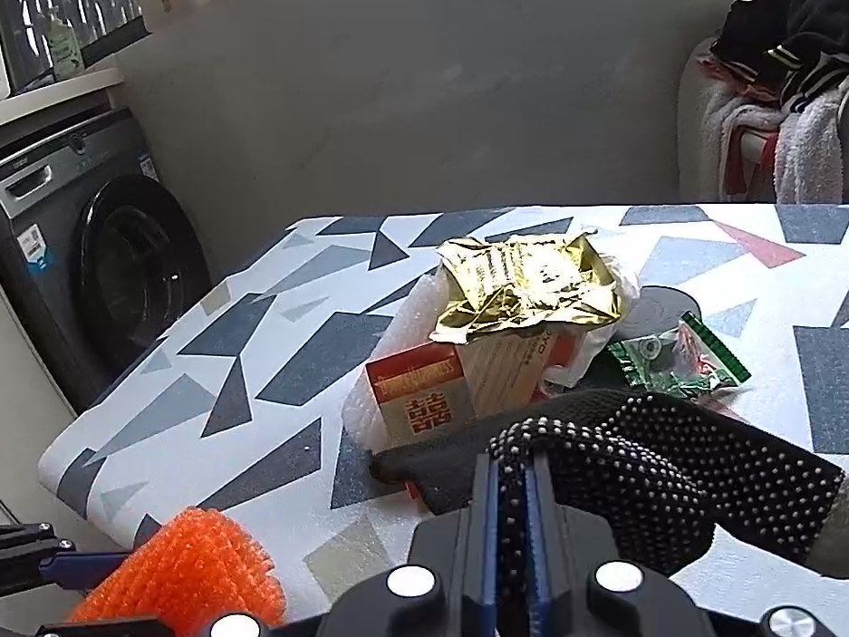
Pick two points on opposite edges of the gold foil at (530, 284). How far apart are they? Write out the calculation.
True size: about 10.5 cm
Endpoints: (450, 292), (613, 277)
Size in the image = sqrt((613 - 450)^2 + (292 - 277)^2) = 164 px
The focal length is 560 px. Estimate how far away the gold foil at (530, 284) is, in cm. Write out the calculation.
Distance = focal length * true size / size in the image = 560 * 10.5 / 164 = 35.9 cm
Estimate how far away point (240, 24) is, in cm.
106.0
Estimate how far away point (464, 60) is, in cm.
119.1
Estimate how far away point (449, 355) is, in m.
0.33
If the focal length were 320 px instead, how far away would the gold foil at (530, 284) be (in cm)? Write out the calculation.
Distance = focal length * true size / size in the image = 320 * 10.5 / 164 = 20.5 cm
